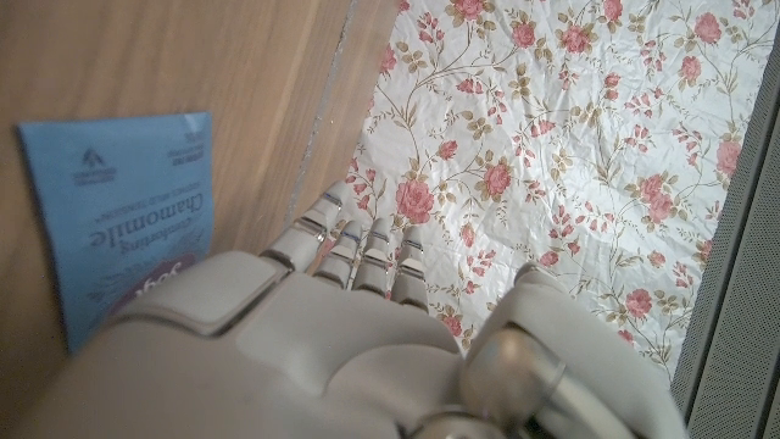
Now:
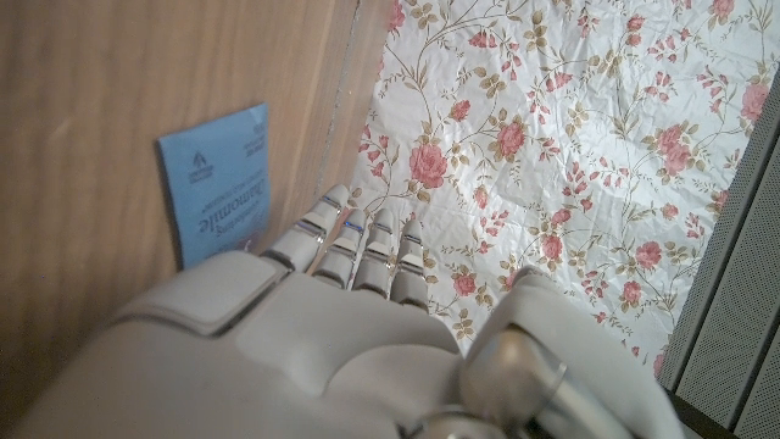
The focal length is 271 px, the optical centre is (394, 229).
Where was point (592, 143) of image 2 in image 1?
[577, 187]
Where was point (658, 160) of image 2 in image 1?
[642, 207]
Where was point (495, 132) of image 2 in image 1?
[482, 172]
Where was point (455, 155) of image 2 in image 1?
[441, 192]
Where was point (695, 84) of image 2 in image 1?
[671, 138]
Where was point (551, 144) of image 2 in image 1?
[537, 187]
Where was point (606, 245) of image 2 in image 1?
[595, 291]
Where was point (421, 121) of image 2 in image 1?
[408, 157]
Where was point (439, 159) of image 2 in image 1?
[426, 195]
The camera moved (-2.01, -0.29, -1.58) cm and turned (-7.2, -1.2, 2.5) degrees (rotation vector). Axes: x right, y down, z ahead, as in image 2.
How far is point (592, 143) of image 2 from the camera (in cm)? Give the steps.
Match in image 1: (577, 187)
Lens distortion: small
Without the rotation = (577, 187) rotated by (7.2, 1.2, -2.5) degrees = (588, 142)
Disparity in x = 588 - 592 = -4 px, too small to triangulate
Estimated depth ~ 57.1 cm
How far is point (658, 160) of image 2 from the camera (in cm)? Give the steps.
Match in image 1: (642, 207)
Lens distortion: small
Without the rotation = (642, 207) rotated by (7.2, 1.2, -2.5) degrees = (656, 160)
Disparity in x = 656 - 658 = -2 px, too small to triangulate
Estimated depth ~ 58.8 cm
